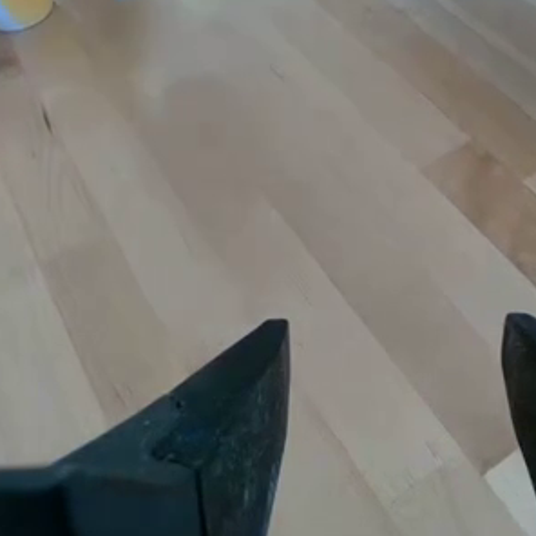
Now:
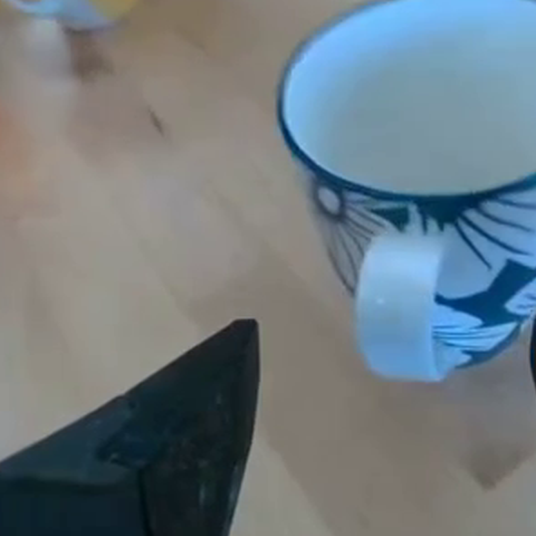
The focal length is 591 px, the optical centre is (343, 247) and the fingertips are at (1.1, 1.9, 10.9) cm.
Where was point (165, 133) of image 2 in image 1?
[52, 127]
